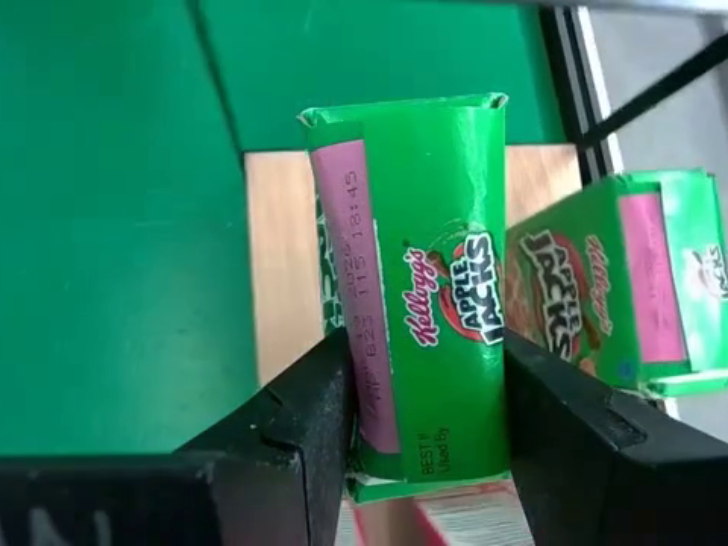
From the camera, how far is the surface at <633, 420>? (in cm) 6.4cm.
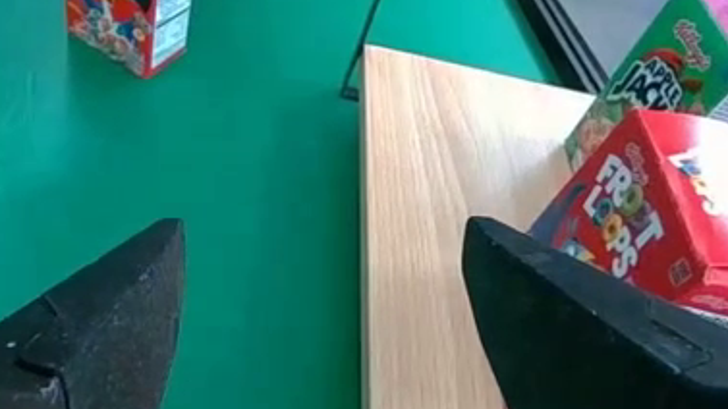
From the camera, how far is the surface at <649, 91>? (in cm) 30.6cm.
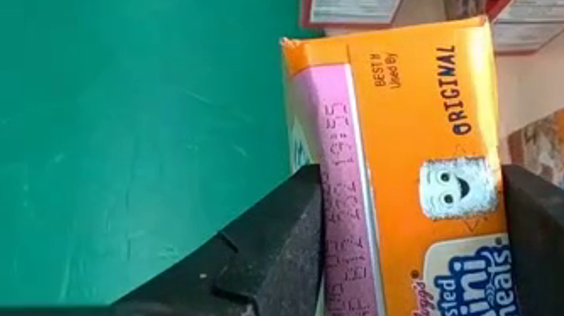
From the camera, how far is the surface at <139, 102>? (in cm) 28.6cm.
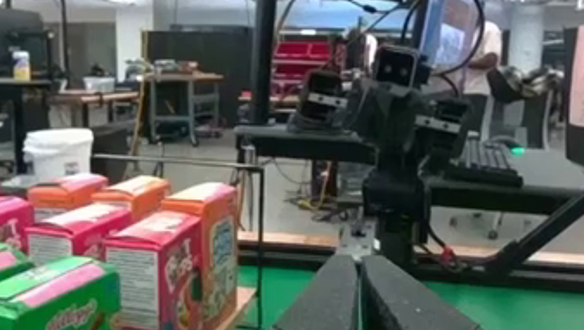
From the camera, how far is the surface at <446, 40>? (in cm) 118.0cm.
